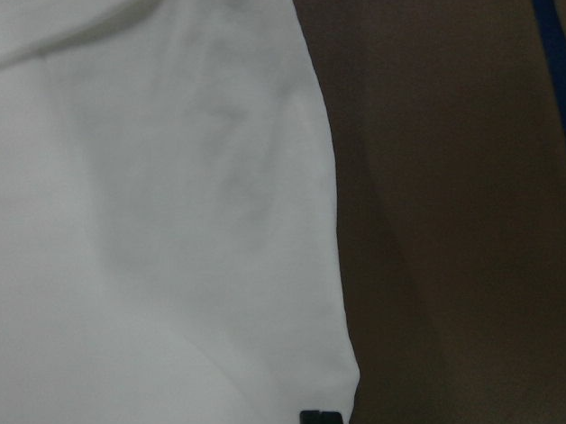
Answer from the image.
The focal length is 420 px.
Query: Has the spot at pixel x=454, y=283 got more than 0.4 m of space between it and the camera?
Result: No
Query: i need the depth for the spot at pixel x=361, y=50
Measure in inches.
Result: The spot at pixel x=361, y=50 is at a depth of 7.3 in.
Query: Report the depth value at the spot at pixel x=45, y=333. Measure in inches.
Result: The range from the camera to the spot at pixel x=45, y=333 is 8.6 in.
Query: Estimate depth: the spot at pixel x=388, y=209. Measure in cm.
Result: The distance from the camera to the spot at pixel x=388, y=209 is 19.2 cm.
